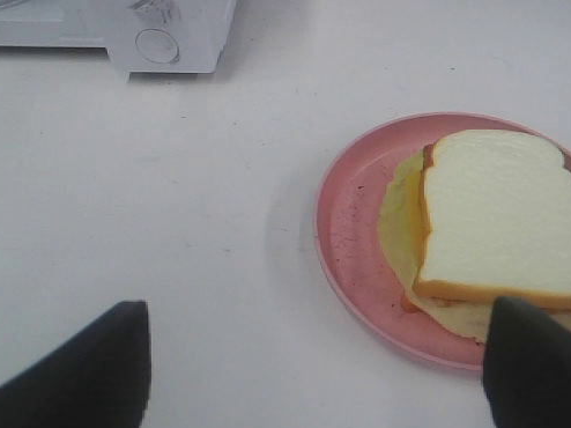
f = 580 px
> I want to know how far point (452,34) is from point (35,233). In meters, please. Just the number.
0.421
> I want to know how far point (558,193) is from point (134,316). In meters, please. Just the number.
0.335
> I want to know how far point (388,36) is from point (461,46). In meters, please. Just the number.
0.072
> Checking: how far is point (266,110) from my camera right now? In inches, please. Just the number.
20.3
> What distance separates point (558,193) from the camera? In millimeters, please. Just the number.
372
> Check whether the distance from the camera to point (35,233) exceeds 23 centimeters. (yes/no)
Yes.
